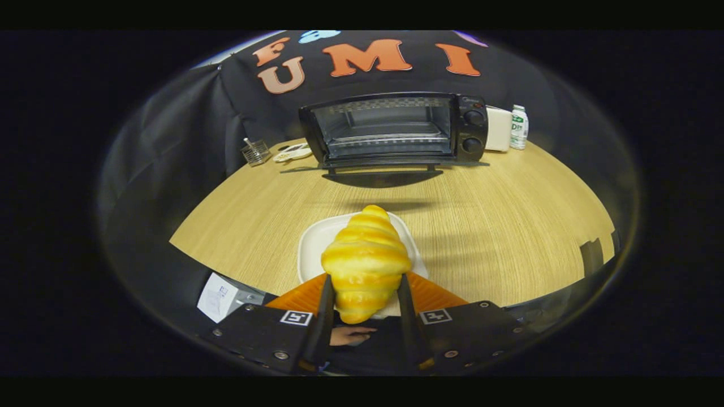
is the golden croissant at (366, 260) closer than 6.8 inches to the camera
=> Yep
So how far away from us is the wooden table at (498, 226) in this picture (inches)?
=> 8.6 inches
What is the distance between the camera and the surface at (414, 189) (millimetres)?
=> 306 millimetres
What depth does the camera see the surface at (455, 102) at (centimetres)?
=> 23.1 centimetres
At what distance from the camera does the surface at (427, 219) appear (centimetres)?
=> 25.9 centimetres
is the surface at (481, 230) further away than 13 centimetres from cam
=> Yep
